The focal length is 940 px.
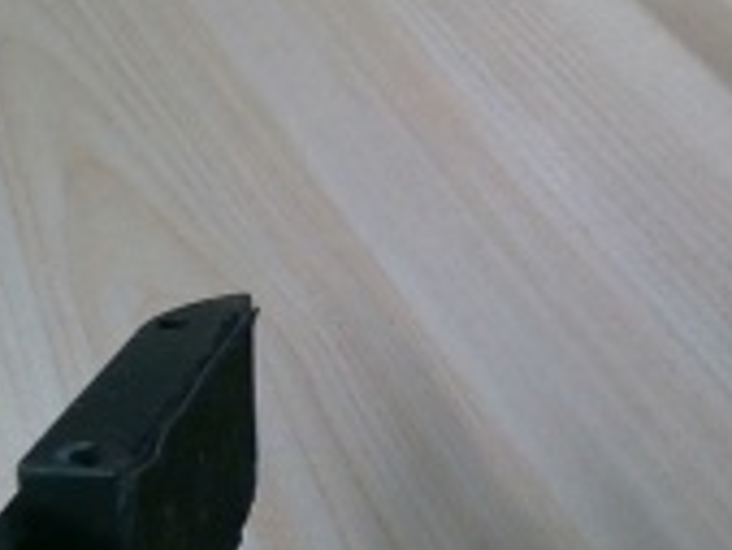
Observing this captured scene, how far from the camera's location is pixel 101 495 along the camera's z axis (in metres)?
0.068

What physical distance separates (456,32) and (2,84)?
0.097 meters

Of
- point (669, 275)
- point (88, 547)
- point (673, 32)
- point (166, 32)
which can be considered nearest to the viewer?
point (88, 547)

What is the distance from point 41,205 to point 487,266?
0.289ft

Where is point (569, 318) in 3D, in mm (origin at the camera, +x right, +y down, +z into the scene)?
(33, 7, 152)

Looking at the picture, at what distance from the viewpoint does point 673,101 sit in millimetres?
170

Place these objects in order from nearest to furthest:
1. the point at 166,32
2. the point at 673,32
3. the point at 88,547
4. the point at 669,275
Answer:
the point at 88,547
the point at 669,275
the point at 673,32
the point at 166,32

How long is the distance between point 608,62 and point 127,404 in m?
0.128

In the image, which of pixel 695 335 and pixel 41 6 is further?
pixel 41 6

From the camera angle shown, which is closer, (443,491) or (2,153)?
(443,491)

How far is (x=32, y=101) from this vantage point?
0.202 meters

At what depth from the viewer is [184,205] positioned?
180 mm

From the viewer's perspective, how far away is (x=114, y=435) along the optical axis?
0.074 meters

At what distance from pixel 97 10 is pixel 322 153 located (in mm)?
71

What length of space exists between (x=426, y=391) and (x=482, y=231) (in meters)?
0.031

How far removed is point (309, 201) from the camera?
0.174 meters

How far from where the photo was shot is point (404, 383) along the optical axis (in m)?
0.152

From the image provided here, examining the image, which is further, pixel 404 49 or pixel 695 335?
pixel 404 49

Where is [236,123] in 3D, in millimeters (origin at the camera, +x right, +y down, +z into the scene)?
(-25, -30, 188)

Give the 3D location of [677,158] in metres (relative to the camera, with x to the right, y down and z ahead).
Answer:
(0.055, -0.021, 0.163)

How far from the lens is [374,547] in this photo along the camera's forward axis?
0.139 meters

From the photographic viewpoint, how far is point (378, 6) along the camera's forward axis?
0.197 meters

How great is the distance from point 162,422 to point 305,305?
0.087 meters
